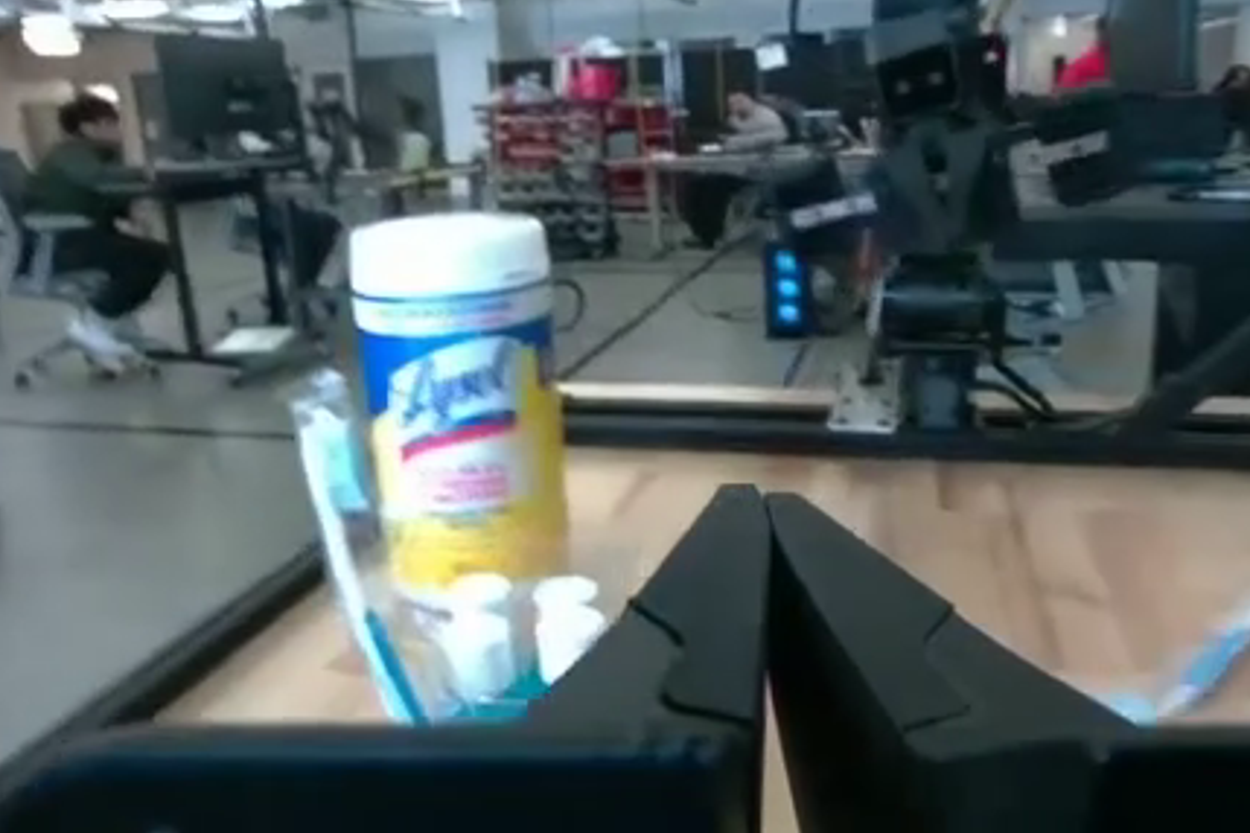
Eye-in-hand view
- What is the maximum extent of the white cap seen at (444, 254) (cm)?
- approx. 10.1 cm
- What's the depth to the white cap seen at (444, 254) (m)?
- approx. 0.476 m
